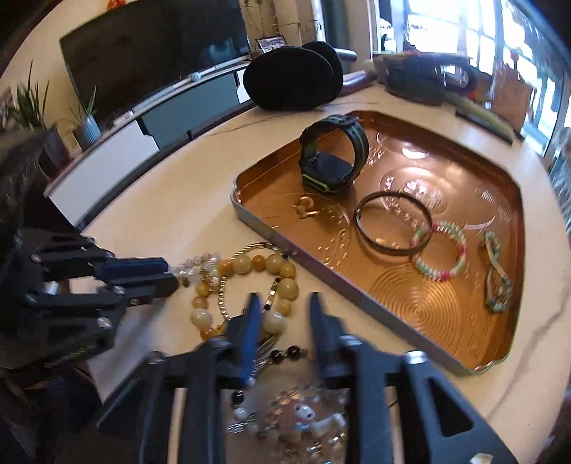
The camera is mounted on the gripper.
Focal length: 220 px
The actual distance between the spot at column 207, row 104 and the spot at column 120, row 278 is close to 123.2cm.
The actual distance between the spot at column 400, row 147 and the spot at column 289, row 226 is close to 17.9cm.
The actual distance between the spot at column 269, row 334 and the spot at column 209, row 307 is close to 4.7cm.
Between the spot at column 283, row 227 and the spot at column 400, row 147, the one closer to the camera is the spot at column 283, row 227.
From the look of it, the spot at column 120, row 278 is 11.2cm from the camera.
In this image, the depth of the spot at column 269, row 334 is roughly 12.1cm.
